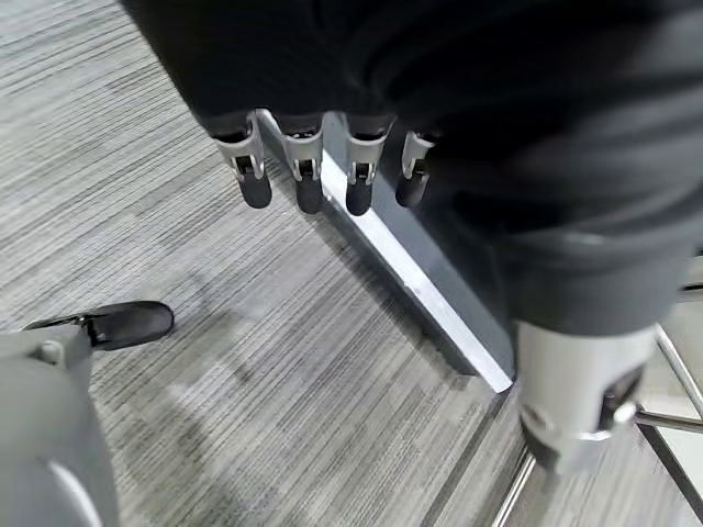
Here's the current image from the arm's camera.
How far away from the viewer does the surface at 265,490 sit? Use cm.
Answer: 58.9 cm
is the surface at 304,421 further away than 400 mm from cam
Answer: Yes
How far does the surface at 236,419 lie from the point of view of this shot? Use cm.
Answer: 58.6 cm
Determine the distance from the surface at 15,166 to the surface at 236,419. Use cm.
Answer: 51.5 cm
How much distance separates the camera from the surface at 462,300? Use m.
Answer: 0.639 m
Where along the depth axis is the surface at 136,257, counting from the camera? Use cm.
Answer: 55.9 cm
